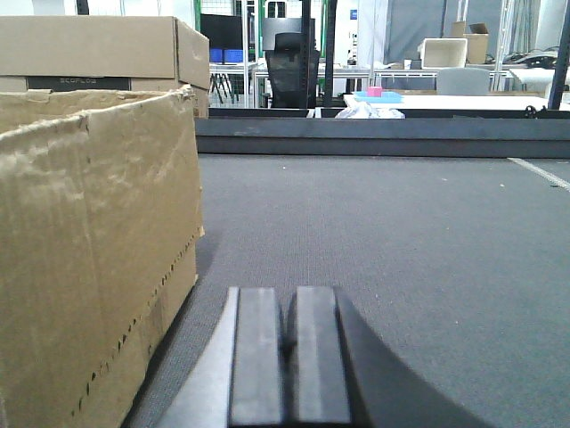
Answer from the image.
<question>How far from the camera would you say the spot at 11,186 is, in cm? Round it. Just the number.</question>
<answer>16</answer>
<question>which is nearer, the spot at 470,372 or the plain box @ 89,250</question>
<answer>plain box @ 89,250</answer>
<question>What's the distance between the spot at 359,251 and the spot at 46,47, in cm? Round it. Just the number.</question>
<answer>88</answer>
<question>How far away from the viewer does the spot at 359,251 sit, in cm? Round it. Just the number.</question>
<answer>54</answer>
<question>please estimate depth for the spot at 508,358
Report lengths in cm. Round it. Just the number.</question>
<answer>35</answer>
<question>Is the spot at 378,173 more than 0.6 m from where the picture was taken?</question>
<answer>yes</answer>
